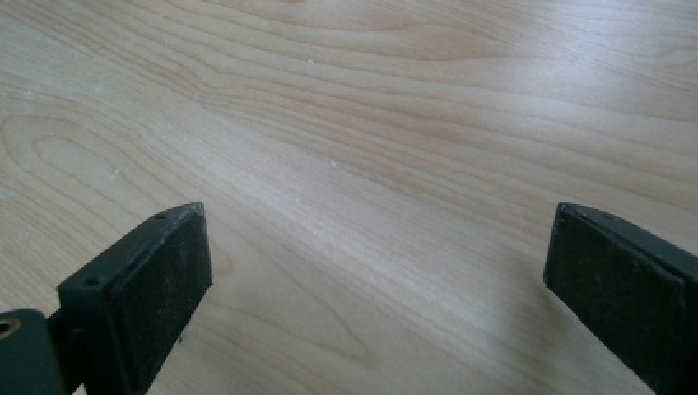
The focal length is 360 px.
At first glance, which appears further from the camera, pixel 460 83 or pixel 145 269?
pixel 460 83

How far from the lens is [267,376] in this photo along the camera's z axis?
0.316 feet

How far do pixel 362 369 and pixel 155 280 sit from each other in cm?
5.7

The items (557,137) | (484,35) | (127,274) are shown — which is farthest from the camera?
(484,35)

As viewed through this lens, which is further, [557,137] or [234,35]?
[234,35]

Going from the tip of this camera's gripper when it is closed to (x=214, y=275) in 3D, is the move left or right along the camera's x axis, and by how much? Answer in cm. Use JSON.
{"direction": "left", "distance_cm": 5.0}

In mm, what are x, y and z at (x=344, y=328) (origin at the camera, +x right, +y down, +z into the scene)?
(-1, 37, 101)

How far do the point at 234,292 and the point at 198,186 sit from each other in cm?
4.2

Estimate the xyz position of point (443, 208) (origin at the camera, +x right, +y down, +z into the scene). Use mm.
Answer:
(31, 4, 116)

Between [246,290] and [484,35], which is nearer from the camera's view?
[246,290]

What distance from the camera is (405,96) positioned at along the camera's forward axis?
140mm

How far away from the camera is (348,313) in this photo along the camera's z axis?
0.102 metres

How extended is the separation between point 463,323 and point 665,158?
0.090 meters

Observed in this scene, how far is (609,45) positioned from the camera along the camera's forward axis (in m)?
0.145

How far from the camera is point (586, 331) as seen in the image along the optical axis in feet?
0.315

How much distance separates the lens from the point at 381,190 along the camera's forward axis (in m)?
0.121

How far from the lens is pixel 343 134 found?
13.3 cm

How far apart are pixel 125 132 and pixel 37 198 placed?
38 mm

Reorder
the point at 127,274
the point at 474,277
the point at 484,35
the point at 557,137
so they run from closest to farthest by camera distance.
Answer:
1. the point at 127,274
2. the point at 474,277
3. the point at 557,137
4. the point at 484,35

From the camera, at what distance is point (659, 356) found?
0.204ft

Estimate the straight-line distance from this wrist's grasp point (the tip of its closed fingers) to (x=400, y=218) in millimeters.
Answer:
9

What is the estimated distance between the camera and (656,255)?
6.3 cm

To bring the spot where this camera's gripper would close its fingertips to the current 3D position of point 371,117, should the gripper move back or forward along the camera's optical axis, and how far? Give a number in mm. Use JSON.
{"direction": "forward", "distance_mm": 23}

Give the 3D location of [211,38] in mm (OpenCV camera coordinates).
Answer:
(-63, -73, 165)

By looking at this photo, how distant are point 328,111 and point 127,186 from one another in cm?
7.9

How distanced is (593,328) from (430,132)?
0.078 meters

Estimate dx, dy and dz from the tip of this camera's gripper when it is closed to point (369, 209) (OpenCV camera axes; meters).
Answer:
(-0.002, -0.002, 0.005)
